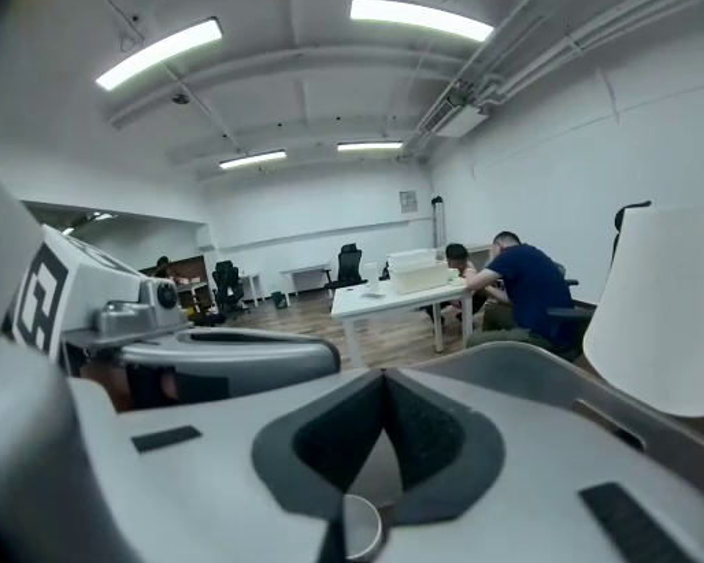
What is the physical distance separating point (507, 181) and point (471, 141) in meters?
1.208

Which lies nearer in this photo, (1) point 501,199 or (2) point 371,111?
(1) point 501,199

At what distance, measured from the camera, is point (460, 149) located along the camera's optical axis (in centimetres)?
327.5

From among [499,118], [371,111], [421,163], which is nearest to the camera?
[499,118]

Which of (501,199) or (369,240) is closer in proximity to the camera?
(501,199)

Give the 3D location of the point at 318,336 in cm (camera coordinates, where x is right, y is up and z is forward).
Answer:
(-44.4, -71.3, 268.4)

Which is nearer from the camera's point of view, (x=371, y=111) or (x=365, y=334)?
(x=365, y=334)

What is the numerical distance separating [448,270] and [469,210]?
3.072 meters

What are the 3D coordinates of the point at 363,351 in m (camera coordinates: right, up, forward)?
(0.109, -0.718, 2.077)

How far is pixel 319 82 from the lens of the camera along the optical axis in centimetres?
224.8

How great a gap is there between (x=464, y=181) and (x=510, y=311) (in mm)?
3427

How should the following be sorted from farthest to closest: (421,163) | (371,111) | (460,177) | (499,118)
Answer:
(421,163), (460,177), (371,111), (499,118)

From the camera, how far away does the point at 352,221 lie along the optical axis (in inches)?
190.34

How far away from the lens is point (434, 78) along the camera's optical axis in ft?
6.451

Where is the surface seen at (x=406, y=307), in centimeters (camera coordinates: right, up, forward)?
(30.0, -14.9, 112.5)

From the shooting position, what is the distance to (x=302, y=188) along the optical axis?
15.050ft

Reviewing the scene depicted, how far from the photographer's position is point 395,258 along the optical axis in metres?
1.439

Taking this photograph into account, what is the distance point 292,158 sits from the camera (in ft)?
13.557

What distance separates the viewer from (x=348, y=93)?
254.3 centimetres

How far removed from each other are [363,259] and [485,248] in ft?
9.233

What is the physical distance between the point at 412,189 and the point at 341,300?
179.19 inches

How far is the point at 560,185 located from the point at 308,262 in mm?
4892

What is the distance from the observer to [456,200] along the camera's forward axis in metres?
3.844
